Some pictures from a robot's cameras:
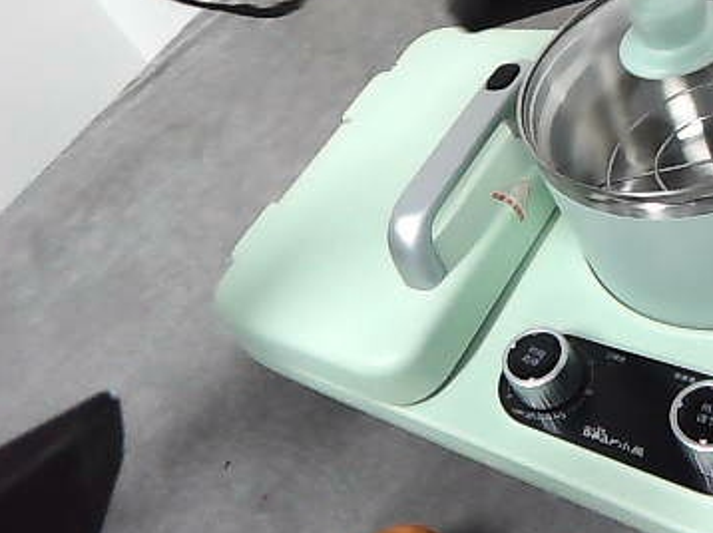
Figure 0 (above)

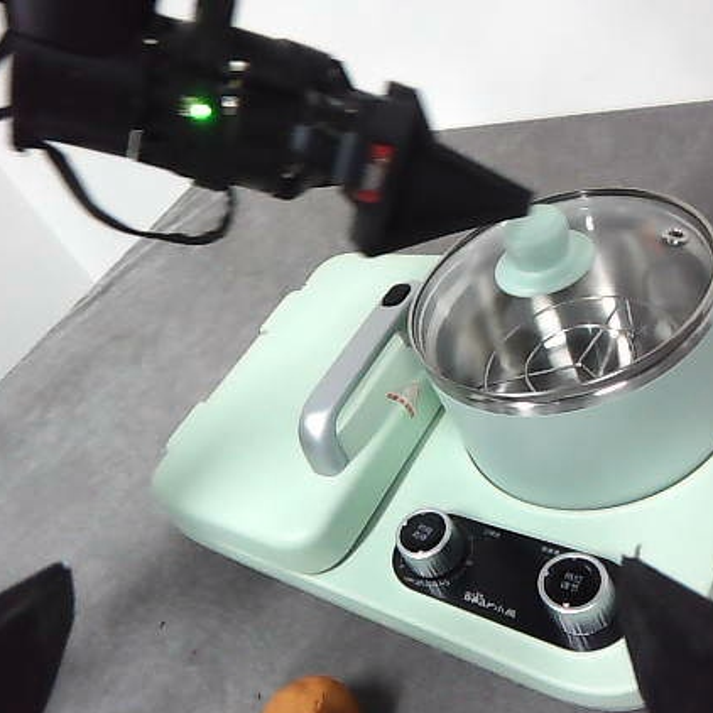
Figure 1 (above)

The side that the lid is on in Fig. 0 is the right.
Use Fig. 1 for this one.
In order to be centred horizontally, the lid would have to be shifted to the left.
